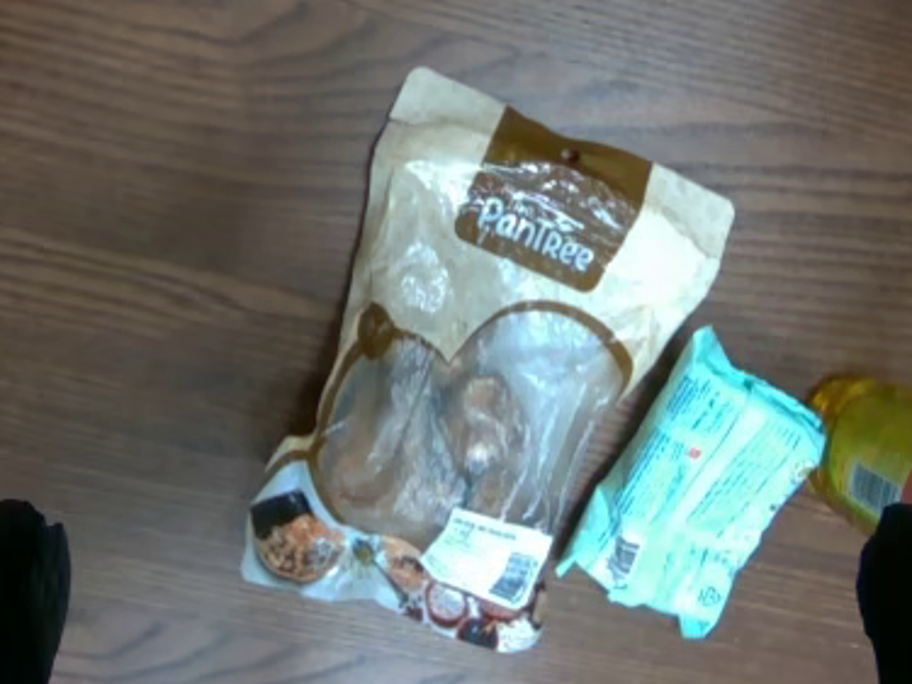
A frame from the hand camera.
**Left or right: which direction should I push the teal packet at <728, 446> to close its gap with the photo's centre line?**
Left.

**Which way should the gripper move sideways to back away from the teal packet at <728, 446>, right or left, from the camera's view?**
Left.

